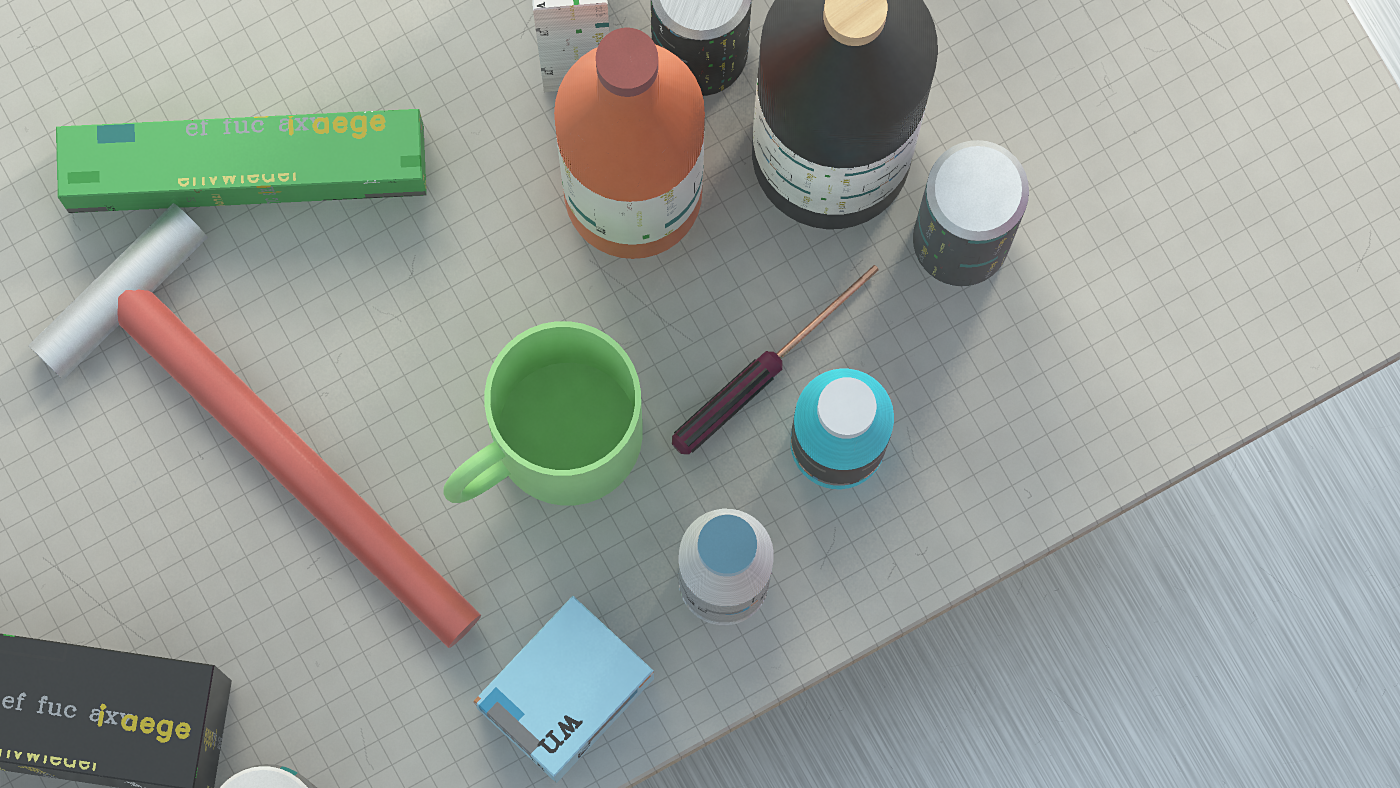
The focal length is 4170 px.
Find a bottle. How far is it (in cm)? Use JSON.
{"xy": [631, 145], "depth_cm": 206.5}
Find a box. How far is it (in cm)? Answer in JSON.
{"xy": [564, 689], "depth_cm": 219.1}
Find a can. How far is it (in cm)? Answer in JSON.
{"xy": [705, 37], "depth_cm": 216.4}
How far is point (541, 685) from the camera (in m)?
2.191
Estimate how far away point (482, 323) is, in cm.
227.2
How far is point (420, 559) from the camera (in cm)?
223.1
